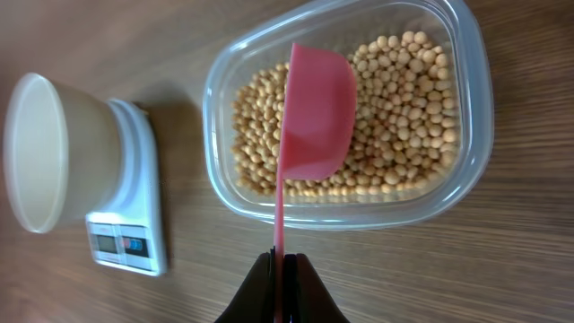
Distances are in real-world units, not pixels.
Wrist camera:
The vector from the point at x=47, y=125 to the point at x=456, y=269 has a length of 462 millimetres.
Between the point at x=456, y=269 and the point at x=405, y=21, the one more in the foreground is the point at x=405, y=21.
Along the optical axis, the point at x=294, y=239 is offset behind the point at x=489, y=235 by 76 millimetres.
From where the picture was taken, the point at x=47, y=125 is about 364 millimetres away.
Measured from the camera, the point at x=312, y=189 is 186 millimetres away.
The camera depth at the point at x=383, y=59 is 174 millimetres.
